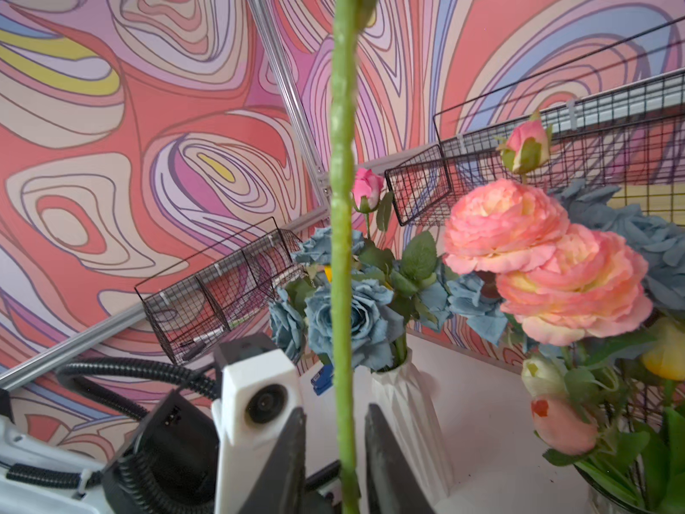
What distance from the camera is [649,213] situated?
0.262m

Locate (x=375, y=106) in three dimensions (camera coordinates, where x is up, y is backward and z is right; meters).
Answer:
(0.313, -0.643, 0.073)

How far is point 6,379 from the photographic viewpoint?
50.5 centimetres

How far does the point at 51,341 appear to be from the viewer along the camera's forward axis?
553mm

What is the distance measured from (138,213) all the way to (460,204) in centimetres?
67.8

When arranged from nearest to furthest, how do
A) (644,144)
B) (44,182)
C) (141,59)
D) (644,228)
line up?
(644,228)
(644,144)
(44,182)
(141,59)

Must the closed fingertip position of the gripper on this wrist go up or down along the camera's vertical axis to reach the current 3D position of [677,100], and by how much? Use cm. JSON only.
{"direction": "up", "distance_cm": 20.1}

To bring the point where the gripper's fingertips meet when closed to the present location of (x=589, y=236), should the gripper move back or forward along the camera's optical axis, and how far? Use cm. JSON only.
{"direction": "forward", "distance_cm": 8.4}

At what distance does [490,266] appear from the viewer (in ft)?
0.620

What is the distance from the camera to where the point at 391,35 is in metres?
0.550

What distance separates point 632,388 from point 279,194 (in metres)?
0.762

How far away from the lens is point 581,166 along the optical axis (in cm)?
42.2

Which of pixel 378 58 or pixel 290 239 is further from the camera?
pixel 290 239

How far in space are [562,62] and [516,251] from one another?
0.371 m

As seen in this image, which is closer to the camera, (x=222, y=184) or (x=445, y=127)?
(x=445, y=127)

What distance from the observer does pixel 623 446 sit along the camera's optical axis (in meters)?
0.226

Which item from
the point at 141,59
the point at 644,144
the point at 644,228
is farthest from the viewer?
the point at 141,59

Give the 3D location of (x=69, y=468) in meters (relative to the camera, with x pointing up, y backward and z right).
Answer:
(-0.170, -0.243, -0.235)

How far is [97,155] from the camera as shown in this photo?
1.895ft

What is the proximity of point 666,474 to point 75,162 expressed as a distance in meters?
0.908

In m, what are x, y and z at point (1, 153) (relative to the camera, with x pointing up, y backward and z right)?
(0.173, -0.500, -0.610)

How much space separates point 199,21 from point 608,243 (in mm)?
872

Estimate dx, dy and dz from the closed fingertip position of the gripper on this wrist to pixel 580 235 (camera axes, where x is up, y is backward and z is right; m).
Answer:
(0.063, -0.086, 0.149)

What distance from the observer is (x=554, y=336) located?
180 millimetres

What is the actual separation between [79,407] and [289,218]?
614 mm

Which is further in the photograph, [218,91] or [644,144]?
[218,91]

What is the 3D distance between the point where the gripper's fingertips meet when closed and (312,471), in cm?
59.1
